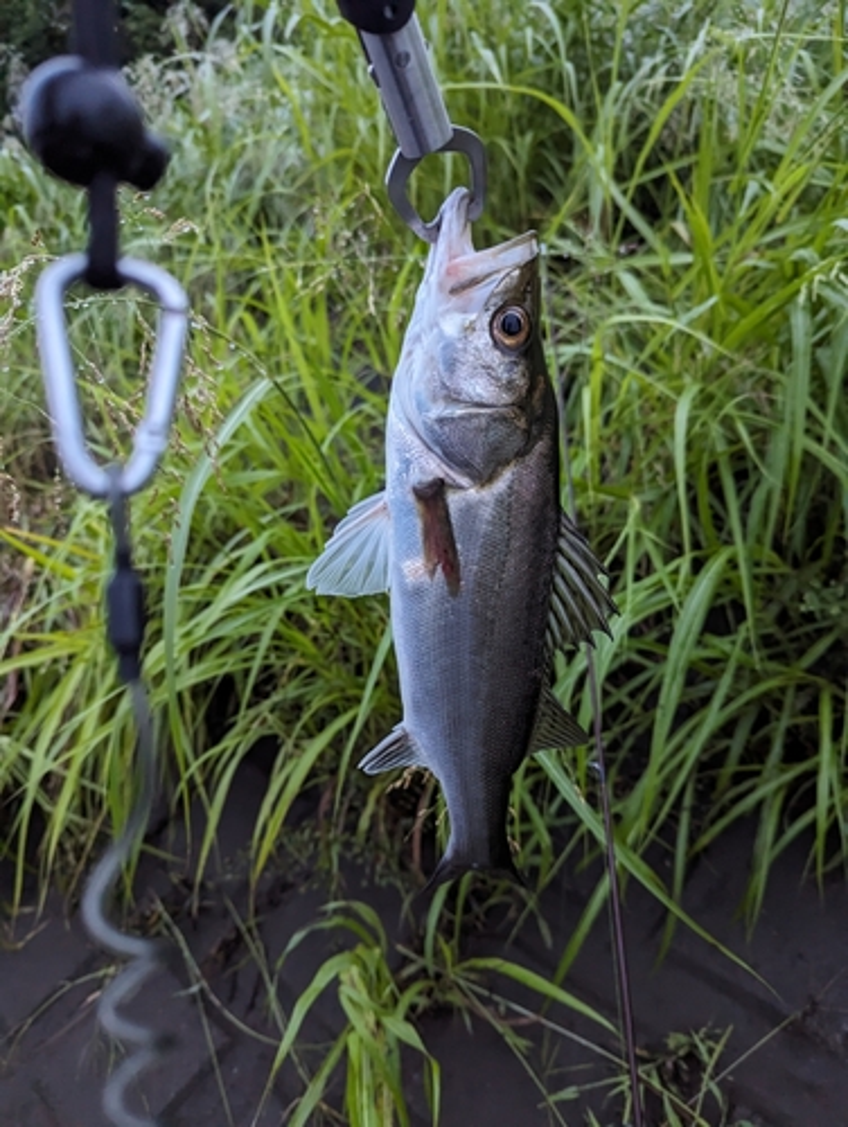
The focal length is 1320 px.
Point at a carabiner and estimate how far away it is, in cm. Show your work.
Pixel: (68, 379)
Opposite edges: (111, 497), (118, 260)
Size in the image = √((118 − 111)² + (497 − 260)²) = 237 px
Real size ≈ 7.0 cm
Depth = focal length × real size ÷ size in the image = 1320 × 7.0 ÷ 237 = 39.0 cm
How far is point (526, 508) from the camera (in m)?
0.526
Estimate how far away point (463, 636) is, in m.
0.533
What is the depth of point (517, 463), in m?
0.529
